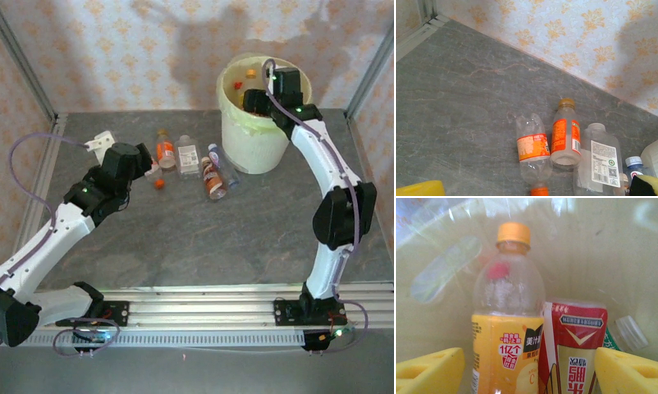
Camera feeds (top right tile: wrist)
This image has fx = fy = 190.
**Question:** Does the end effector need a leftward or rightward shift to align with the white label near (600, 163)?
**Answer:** right

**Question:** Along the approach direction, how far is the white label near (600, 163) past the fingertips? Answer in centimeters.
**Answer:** 22.1

